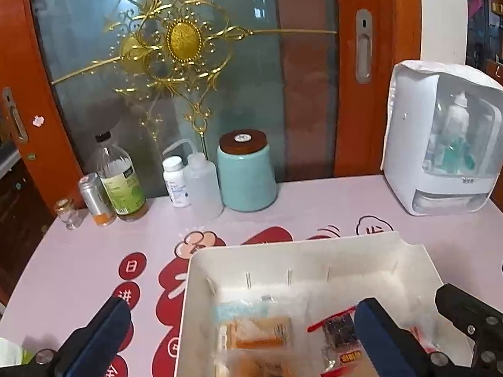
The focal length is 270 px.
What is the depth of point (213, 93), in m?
0.488
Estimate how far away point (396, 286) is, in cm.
35.7
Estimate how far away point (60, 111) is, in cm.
46.4
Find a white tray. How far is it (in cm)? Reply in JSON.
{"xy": [307, 243], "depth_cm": 33.5}
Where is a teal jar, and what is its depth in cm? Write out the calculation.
Pixel: (247, 172)
Edges: (237, 130), (253, 211)
Apparent size = √((253 - 237)² + (211 - 130)²) = 83 px
Actual size ≈ 15.8 cm
Distance = focal length × actual size / apparent size = 270 × 15.8 / 83 = 51.4 cm
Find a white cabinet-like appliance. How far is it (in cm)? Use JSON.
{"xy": [448, 137], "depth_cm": 36.3}
